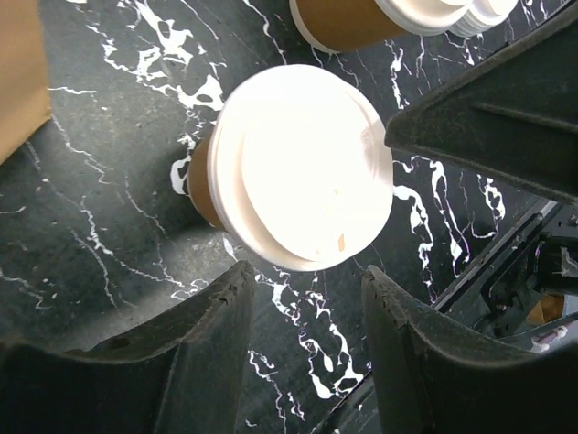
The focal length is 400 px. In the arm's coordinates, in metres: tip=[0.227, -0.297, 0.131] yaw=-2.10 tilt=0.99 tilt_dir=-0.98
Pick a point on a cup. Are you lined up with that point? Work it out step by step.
Cup: at (343, 25)
Going straight down, the gripper lands at: (289, 266)
Error right in the picture: about 0.068 m
Error up in the picture: about 0.135 m
Picture right, in the arm's axes = (cos(yaw), sin(yaw)) = (cos(-2.10), sin(-2.10)) = (-0.505, -0.863)
Picture up, in the arm's axes = (-sin(yaw), cos(yaw)) = (0.863, -0.505)
Move = error right * picture right + error up * picture up = 0.068 * (-0.505, -0.863) + 0.135 * (0.863, -0.505) = (0.082, -0.127) m
Goal = tip + move = (0.227, -0.297) + (0.082, -0.127) = (0.309, -0.424) m
Distance to move = sqrt(0.082^2 + (-0.127)^2) = 0.151 m
Lined up (within 0.02 m)? 0.151 >= 0.02, so no
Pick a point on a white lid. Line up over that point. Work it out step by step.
White lid: at (283, 159)
Going straight down, the gripper lands at: (289, 266)
Error right in the picture: about -0.005 m
Error up in the picture: about 0.042 m
Picture right, in the arm's axes = (cos(yaw), sin(yaw)) = (cos(-2.10), sin(-2.10)) = (-0.505, -0.863)
Picture up, in the arm's axes = (-sin(yaw), cos(yaw)) = (0.863, -0.505)
Move = error right * picture right + error up * picture up = -0.005 * (-0.505, -0.863) + 0.042 * (0.863, -0.505) = (0.039, -0.017) m
Goal = tip + move = (0.227, -0.297) + (0.039, -0.017) = (0.266, -0.314) m
Distance to move = sqrt(0.039^2 + (-0.017)^2) = 0.043 m
Lined up already (within 0.02 m)? 0.043 >= 0.02, so no
